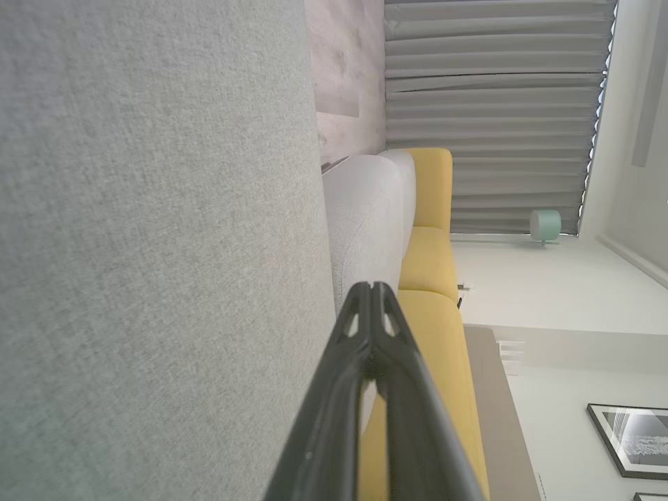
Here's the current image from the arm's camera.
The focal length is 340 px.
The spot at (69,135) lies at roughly 0.4 ft from the camera.
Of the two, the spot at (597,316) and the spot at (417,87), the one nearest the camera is the spot at (597,316).
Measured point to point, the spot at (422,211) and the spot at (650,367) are 6.1 ft apart.
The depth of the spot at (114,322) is 0.4 ft.
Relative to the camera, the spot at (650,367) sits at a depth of 5.7 ft.
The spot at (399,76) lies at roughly 10.9 ft from the camera.
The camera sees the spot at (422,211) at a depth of 9.2 ft.
